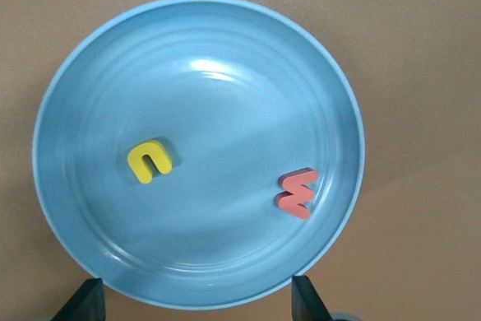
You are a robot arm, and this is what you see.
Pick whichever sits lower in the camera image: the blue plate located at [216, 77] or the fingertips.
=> In the camera image, the fingertips appear lower than the blue plate located at [216, 77].
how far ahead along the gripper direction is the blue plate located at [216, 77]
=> Around 0.042 metres to go.
